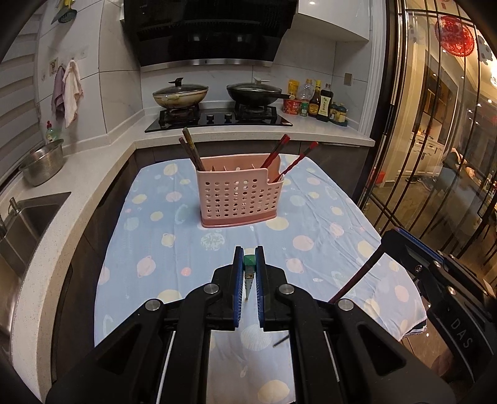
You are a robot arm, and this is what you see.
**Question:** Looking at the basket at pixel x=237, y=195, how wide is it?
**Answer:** 17.9 centimetres

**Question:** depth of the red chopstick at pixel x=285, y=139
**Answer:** 33.4 centimetres

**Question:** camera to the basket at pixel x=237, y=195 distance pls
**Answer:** 39.0 centimetres

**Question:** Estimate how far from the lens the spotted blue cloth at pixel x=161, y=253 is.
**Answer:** 35.5 centimetres

